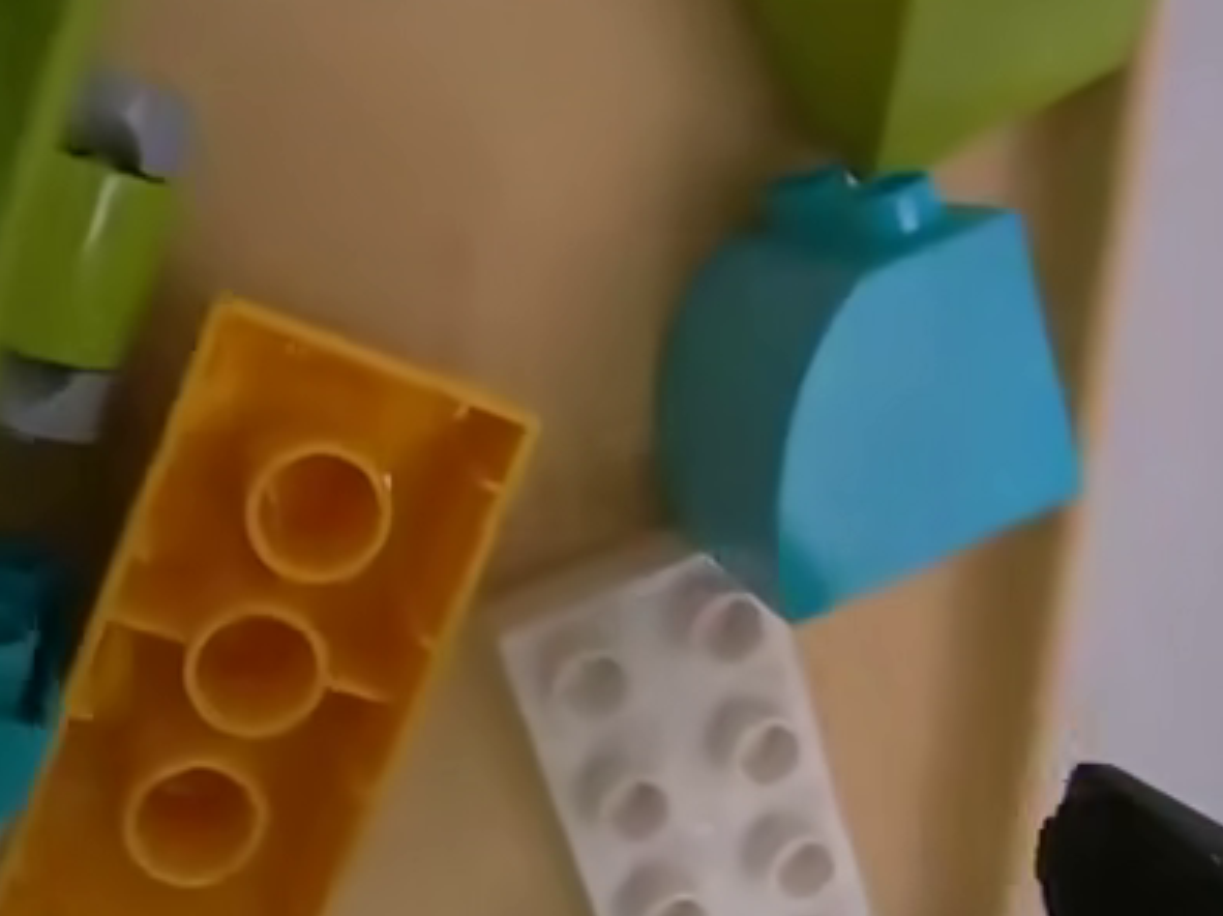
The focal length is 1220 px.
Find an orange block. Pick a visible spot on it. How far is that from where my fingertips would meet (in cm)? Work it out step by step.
Where the fingertips would meet: at (464, 833), depth ~ 9.5 cm
Orange block: at (330, 482), depth ~ 11.2 cm
Ahead = object depth - fingertip depth = 11.2 - 9.5 = 1.7 cm
Right of the fingertips ~ -1.2 cm
Down from the fingertips ~ -2.6 cm
Distance = sqrt(ahead**2 + right**2 + down**2) = sqrt(1.7**2 + (-1.2)**2 + (-2.6)**2) = 3.3 cm
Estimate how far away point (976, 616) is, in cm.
15.2
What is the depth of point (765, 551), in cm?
11.7
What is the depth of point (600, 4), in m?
0.128
